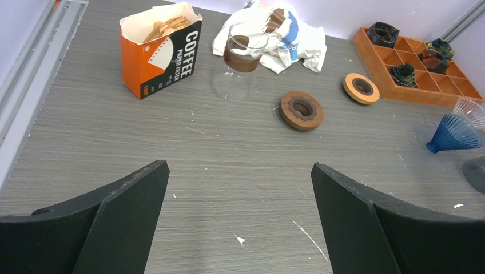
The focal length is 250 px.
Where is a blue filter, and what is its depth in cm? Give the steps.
Location: (457, 136)
Endpoints: (450, 113), (454, 149)
Apparent span = √((454 - 450)² + (149 - 113)²) = 36 px
Actual span ≈ 8.4 cm
Depth = focal length · actual span / apparent span = 250 · 8.4 / 36 = 58.3 cm
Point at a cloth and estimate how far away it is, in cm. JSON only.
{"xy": [297, 39], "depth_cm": 59.1}
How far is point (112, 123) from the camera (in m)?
0.42
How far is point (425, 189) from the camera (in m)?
0.53
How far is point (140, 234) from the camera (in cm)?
11.1
